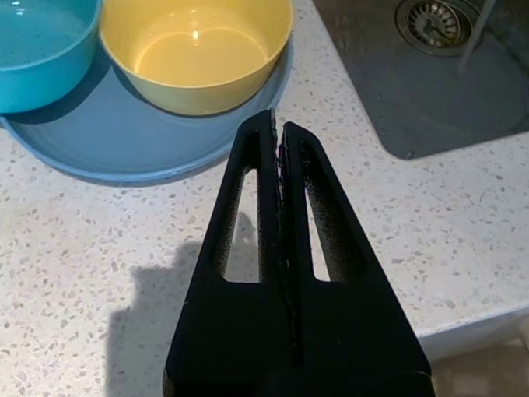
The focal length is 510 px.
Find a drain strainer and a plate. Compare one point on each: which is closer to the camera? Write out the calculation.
Drain strainer: pixel (435, 15), depth ≈ 66.2 cm
Plate: pixel (103, 136), depth ≈ 32.2 cm
Depths: 32.2 < 66.2
Closer: plate
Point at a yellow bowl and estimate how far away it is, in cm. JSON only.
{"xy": [196, 8], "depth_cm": 36.4}
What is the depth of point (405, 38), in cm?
64.5
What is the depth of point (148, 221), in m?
0.296
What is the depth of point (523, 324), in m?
0.308
